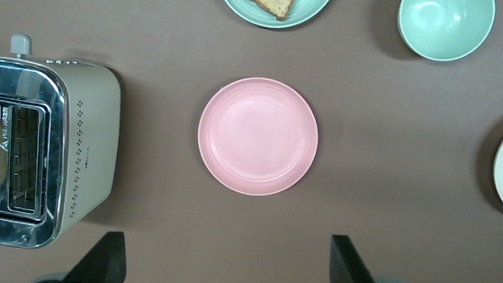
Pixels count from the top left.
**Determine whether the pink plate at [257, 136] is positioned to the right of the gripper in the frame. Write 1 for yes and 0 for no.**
1

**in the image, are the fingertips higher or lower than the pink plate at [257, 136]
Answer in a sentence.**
In the image, the fingertips appear lower than the pink plate at [257, 136].

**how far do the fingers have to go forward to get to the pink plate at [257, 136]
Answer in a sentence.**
For the fingertips to be even with the pink plate at [257, 136], the arm must advance 43 centimeters.

